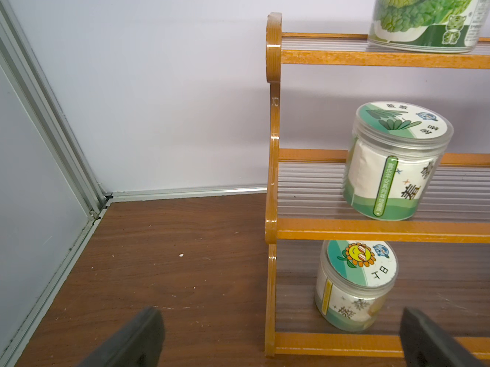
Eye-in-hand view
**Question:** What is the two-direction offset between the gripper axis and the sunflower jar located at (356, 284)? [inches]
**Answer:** Right: 3.1 inches, then down: 4.7 inches

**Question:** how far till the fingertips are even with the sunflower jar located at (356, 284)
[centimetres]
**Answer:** 11.4 centimetres

